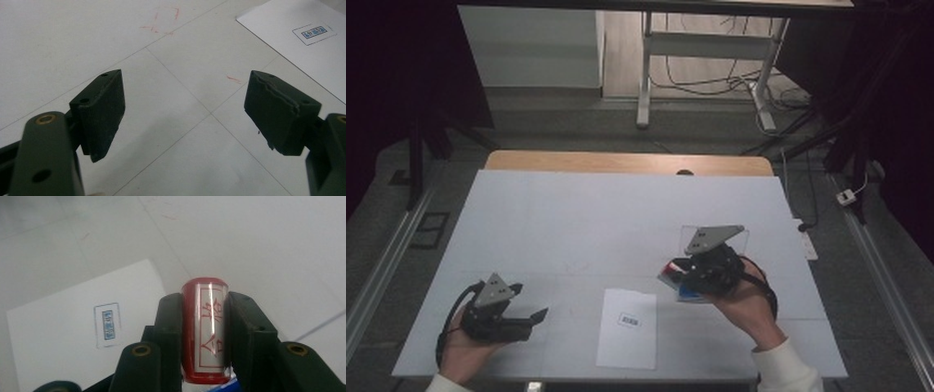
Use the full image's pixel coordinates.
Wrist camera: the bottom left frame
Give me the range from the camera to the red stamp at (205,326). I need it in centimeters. 9 cm.
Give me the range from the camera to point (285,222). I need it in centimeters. 29 cm.
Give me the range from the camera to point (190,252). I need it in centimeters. 27 cm.
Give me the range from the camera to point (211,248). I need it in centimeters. 27 cm.
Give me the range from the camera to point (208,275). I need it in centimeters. 26 cm.
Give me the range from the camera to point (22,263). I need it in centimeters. 26 cm.
